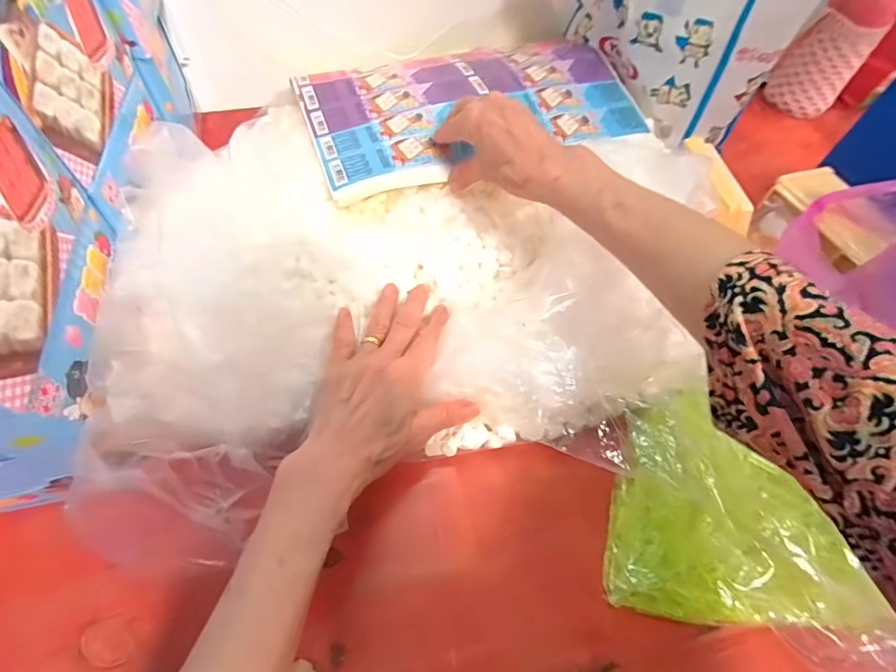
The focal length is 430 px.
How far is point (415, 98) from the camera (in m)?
0.452
